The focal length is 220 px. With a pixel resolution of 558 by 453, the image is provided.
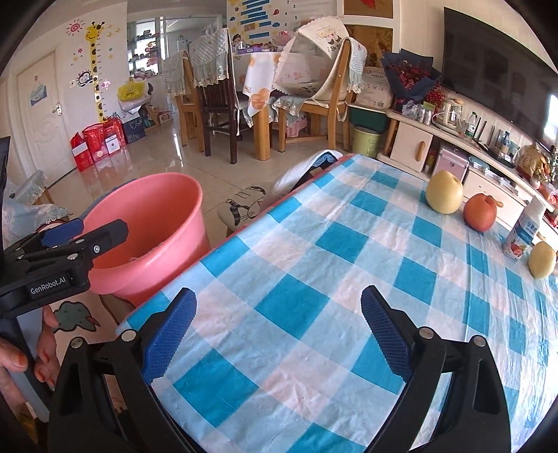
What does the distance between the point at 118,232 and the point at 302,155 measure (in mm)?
1543

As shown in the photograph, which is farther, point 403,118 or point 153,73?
point 153,73

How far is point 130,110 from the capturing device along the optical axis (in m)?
2.046

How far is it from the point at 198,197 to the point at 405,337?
0.261m

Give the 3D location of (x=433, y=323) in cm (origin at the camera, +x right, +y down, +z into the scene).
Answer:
(16.9, 10.3, 17.6)

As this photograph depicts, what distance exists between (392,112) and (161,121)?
10.574 ft

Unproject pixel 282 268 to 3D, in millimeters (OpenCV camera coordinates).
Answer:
(2, 42, 239)

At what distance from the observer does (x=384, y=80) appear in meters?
1.098

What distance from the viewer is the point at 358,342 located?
173mm

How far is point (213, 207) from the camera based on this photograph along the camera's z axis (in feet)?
3.551

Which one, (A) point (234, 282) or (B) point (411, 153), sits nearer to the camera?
(A) point (234, 282)

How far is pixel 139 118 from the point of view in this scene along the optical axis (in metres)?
2.137

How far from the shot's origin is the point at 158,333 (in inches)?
2.68

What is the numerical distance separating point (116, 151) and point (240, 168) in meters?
2.036

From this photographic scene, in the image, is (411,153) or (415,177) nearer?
(415,177)

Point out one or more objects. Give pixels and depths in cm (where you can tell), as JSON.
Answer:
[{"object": "cat-print stool", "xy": [244, 208], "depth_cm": 63.0}, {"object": "pear", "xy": [443, 192], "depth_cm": 29.0}, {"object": "blue-and-white checked tablecloth", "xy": [348, 278], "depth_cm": 22.7}, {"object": "red apple", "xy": [480, 212]}, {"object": "small drink bottle", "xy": [525, 233]}]

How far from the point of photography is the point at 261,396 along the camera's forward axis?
0.138 meters

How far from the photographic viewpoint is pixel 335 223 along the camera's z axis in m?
0.295
